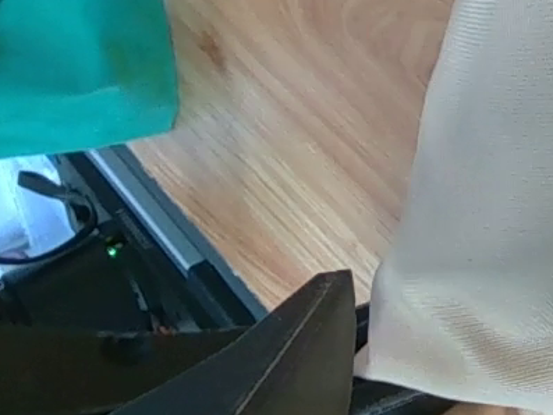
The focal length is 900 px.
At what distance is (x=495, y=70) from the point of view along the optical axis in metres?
0.113

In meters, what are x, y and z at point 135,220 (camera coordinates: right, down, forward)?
(-0.068, 0.007, 0.486)

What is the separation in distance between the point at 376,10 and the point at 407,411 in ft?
0.304

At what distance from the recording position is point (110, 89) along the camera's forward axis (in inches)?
12.95

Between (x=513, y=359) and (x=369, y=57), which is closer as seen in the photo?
(x=513, y=359)

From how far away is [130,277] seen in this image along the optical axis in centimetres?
47.7

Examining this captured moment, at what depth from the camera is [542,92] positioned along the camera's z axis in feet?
0.367

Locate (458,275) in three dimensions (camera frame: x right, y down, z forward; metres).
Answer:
(0.030, 0.011, 0.144)

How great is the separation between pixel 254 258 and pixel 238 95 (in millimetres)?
83

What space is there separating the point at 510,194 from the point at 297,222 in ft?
0.604

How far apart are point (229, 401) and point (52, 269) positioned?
1.301ft

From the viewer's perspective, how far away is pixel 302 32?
9.73 inches

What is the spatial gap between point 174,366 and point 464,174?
0.083 meters

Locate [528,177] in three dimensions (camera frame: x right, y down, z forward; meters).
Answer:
(0.036, -0.004, 0.122)

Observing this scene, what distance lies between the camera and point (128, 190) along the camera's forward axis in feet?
1.614

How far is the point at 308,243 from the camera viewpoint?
30.8 centimetres

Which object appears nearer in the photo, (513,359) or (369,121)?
(513,359)

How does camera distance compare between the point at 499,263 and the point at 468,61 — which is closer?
the point at 468,61

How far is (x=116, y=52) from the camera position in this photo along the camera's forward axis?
0.323 metres

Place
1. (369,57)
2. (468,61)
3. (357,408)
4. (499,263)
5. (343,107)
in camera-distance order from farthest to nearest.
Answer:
1. (343,107)
2. (369,57)
3. (357,408)
4. (499,263)
5. (468,61)

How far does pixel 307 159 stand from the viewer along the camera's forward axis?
279 mm

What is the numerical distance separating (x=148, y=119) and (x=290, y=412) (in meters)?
0.270

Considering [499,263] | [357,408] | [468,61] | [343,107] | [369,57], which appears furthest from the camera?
[343,107]
